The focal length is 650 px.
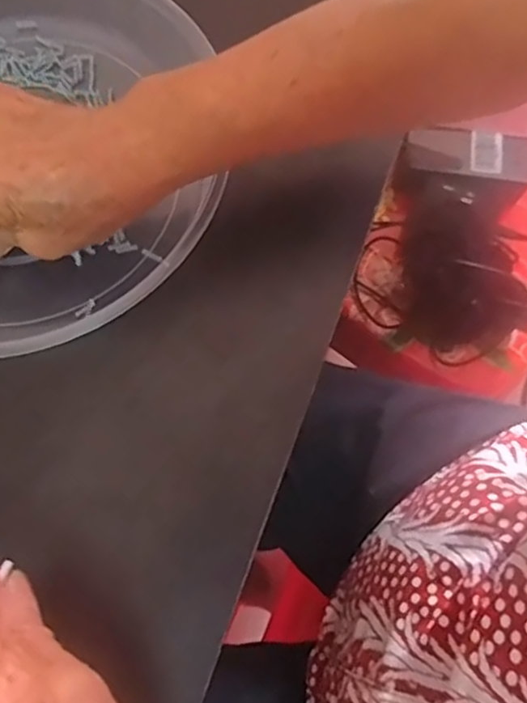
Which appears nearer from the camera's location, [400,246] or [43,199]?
[43,199]

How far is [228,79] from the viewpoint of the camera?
265 millimetres

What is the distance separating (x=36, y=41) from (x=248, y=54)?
17.7cm

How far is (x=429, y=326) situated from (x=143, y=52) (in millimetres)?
409

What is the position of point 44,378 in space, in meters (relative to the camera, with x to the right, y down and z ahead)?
(-0.110, 0.013, 0.315)

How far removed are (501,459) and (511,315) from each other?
0.292m

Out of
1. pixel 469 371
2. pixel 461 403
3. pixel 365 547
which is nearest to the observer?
pixel 365 547

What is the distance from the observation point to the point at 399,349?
670 millimetres

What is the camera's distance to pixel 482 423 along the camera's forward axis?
497 mm

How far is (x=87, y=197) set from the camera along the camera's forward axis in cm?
26.2

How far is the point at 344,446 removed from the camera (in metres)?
0.478

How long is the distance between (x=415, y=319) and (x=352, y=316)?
0.203 ft

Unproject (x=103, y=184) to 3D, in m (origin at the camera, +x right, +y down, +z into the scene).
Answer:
(-0.067, -0.070, 0.262)

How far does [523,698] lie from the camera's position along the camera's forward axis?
0.255 meters

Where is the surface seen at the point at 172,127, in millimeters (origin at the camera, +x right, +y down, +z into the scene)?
(-38, -93, 263)

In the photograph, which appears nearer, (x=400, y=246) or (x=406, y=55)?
(x=406, y=55)

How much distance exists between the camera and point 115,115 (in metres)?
0.266

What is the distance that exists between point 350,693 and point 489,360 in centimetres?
39.0

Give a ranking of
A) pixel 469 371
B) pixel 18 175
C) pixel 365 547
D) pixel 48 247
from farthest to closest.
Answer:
pixel 469 371 > pixel 365 547 > pixel 48 247 > pixel 18 175

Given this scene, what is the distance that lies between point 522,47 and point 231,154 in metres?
0.121

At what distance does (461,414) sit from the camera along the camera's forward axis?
0.498m

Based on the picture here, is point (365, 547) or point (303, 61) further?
point (365, 547)

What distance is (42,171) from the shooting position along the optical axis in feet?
0.840
